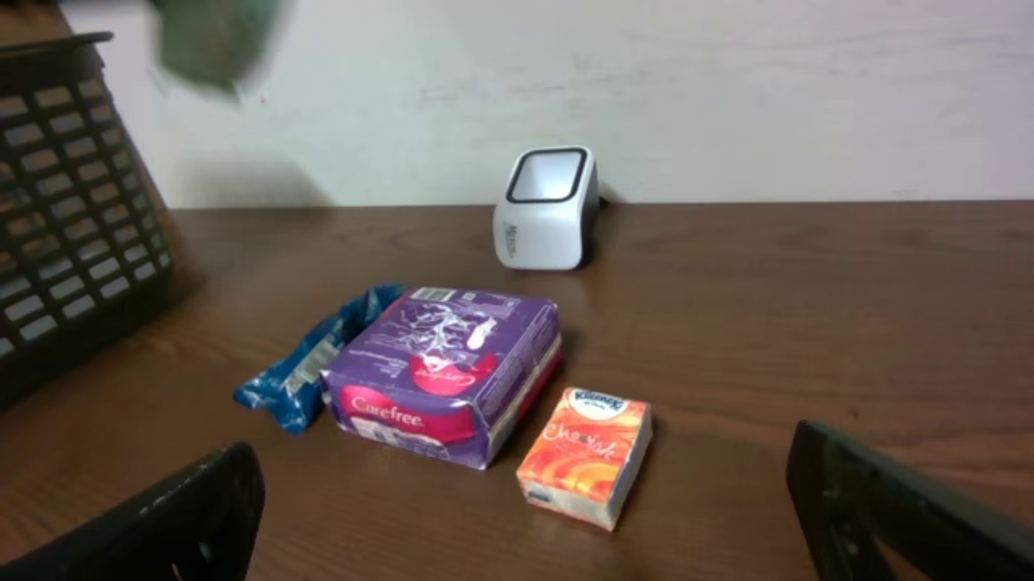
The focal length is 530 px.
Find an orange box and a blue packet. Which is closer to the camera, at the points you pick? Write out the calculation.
Orange box: pixel (579, 467), depth ≈ 27.2 cm
Blue packet: pixel (281, 389), depth ≈ 36.8 cm
Comparison: 27.2 < 36.8
Answer: orange box
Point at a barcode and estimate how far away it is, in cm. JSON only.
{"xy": [425, 292], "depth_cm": 39.8}
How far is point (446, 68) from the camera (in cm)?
62.2
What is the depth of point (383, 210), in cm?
75.0
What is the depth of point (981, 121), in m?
0.456
